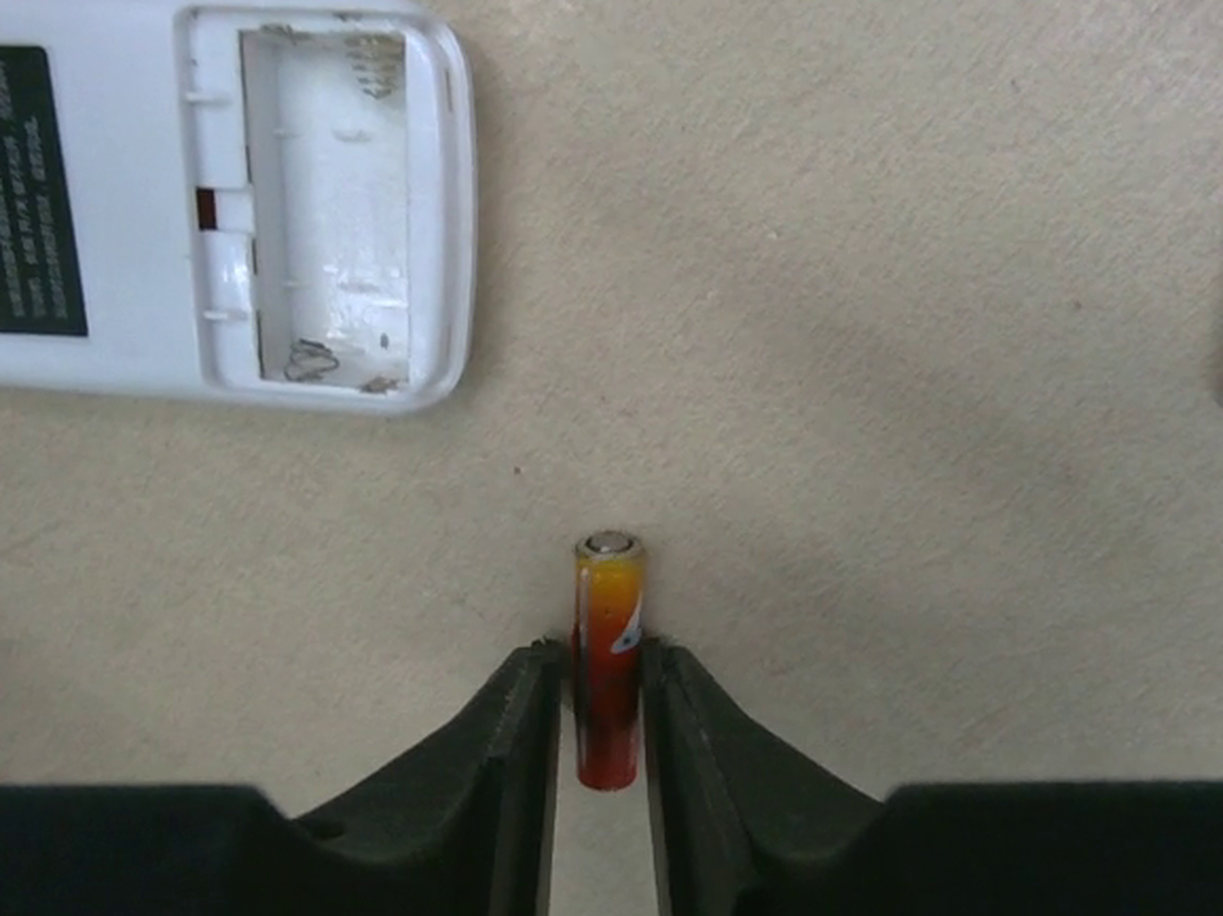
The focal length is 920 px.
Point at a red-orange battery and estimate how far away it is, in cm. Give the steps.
Pixel: (612, 555)
Edges: (603, 790), (610, 532)
Apparent span = √((610 − 603)² + (790 − 532)²) = 258 px
Physical span ≈ 4.3 cm
Distance = focal length × physical span / apparent span = 920 × 4.3 / 258 = 15.3 cm
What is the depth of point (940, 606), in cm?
14.5
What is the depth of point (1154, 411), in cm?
13.2
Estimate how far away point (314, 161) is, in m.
0.122
